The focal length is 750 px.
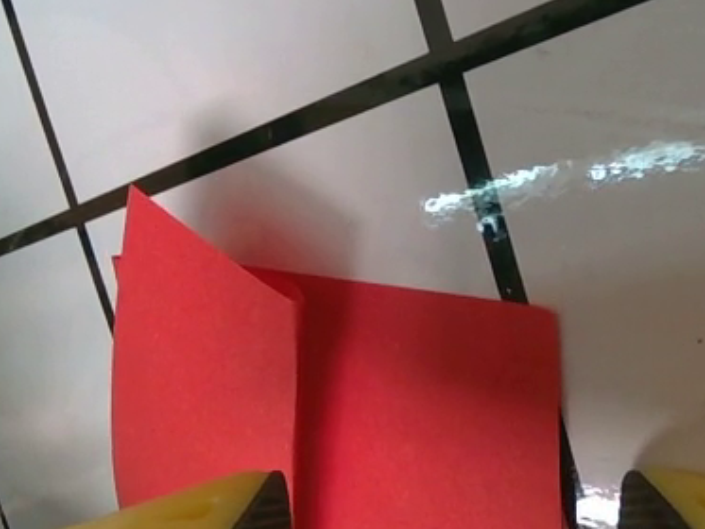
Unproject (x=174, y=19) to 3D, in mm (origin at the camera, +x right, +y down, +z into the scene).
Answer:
(-29, -40, 124)

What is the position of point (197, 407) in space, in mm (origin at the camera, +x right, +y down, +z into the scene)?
(-28, 26, 144)

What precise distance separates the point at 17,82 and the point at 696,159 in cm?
14.1

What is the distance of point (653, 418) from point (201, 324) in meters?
0.081

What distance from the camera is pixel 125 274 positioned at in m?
0.149

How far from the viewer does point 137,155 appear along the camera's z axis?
14.2cm

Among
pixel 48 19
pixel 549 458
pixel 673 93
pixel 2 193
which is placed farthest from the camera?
pixel 2 193

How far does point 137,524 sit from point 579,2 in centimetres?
7.1

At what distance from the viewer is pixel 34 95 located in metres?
0.160

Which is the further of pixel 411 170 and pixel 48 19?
pixel 48 19

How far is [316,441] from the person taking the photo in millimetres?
125

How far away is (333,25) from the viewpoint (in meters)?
0.102

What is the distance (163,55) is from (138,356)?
0.194ft

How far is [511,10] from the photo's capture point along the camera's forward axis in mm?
84

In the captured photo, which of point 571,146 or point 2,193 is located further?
point 2,193

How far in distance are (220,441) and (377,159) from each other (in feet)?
0.217

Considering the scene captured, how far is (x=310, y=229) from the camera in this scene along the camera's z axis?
0.380 ft

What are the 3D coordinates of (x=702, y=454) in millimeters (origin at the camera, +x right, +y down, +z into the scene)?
(40, 22, 83)

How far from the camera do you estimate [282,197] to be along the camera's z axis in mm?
118

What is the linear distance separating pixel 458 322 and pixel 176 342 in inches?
2.49

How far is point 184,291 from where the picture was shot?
0.451 ft

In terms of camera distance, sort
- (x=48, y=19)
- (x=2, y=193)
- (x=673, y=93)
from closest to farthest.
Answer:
(x=673, y=93)
(x=48, y=19)
(x=2, y=193)
